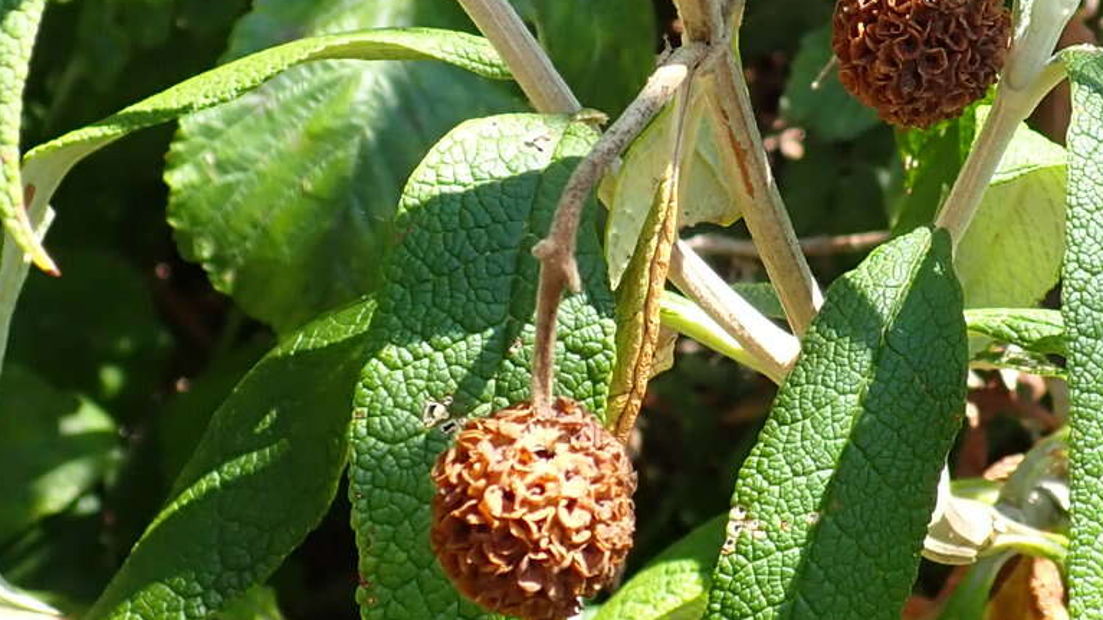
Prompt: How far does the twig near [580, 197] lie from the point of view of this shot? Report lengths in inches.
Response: 12.3 inches

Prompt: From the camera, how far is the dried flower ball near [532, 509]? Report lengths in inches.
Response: 12.3 inches

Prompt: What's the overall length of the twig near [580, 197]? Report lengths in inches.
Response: 1.3 inches

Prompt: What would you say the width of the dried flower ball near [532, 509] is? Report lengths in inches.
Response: 0.8 inches

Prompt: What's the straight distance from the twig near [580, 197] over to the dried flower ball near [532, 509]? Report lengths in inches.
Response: 1.1 inches

